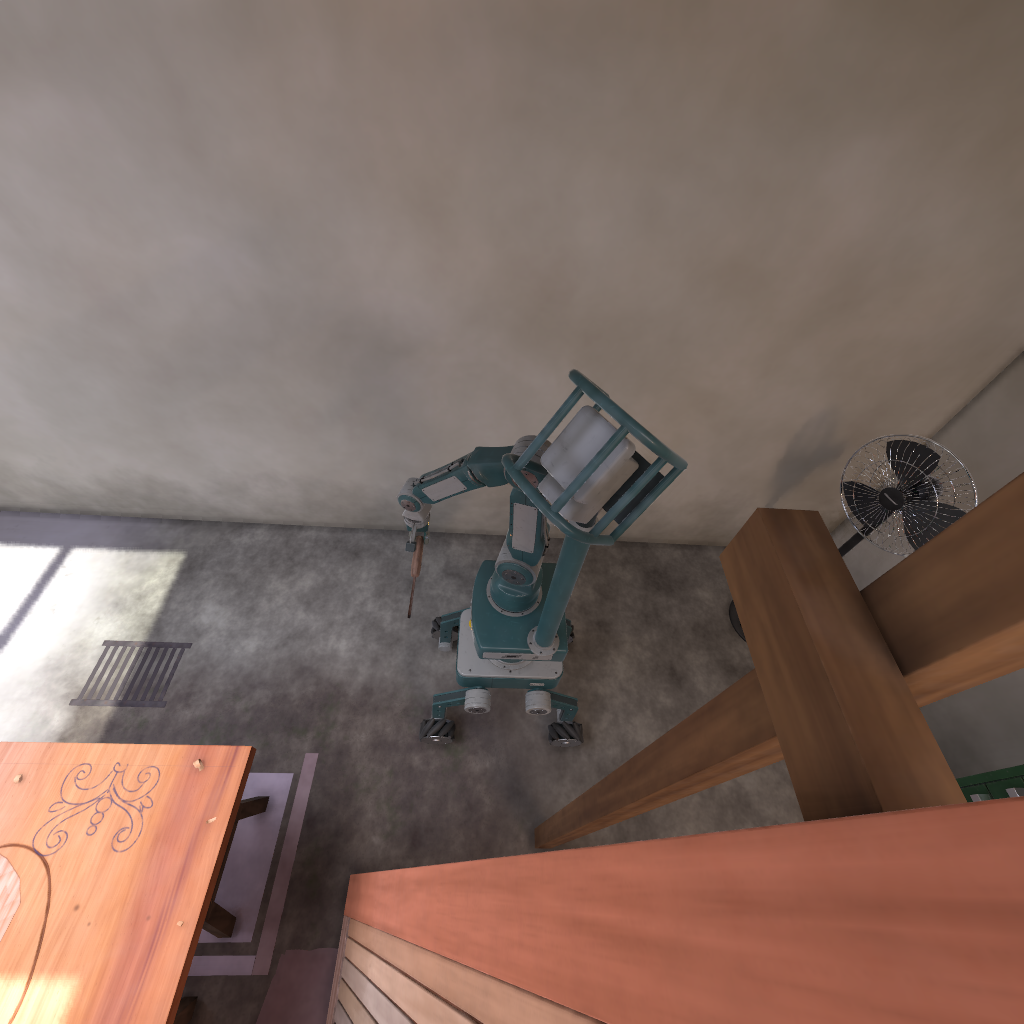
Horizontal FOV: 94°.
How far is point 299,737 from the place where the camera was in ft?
6.12

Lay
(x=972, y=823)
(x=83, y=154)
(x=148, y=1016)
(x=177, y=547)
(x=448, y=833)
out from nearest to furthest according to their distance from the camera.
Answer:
(x=972, y=823), (x=148, y=1016), (x=83, y=154), (x=448, y=833), (x=177, y=547)

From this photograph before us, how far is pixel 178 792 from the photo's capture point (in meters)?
1.06

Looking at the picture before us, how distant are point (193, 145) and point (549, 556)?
2.01 meters

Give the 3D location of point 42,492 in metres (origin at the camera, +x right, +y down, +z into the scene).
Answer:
(-2.256, -0.094, 2.270)

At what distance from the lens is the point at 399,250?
1.40 m

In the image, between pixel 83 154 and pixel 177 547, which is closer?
pixel 83 154

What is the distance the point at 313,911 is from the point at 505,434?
5.922 feet

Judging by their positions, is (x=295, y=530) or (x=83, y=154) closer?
(x=83, y=154)

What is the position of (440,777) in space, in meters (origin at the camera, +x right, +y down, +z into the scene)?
(-0.276, 1.024, 1.823)

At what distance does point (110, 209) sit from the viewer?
1.32 m

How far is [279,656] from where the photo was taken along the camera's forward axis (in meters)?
2.05

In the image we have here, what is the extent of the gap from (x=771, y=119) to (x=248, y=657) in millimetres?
2543

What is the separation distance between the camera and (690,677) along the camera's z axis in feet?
7.07

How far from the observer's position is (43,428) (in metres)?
1.95

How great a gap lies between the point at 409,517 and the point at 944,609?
1.09 metres

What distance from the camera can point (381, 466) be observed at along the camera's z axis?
213.1 centimetres

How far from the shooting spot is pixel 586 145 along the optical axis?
47.43 inches

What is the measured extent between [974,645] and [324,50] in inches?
60.37

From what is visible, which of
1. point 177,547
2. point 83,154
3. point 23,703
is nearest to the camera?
point 83,154

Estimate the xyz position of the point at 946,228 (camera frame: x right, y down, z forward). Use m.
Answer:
(1.249, -0.815, 1.358)

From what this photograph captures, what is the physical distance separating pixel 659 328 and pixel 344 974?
2.17 meters

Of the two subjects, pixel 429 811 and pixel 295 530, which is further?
pixel 295 530
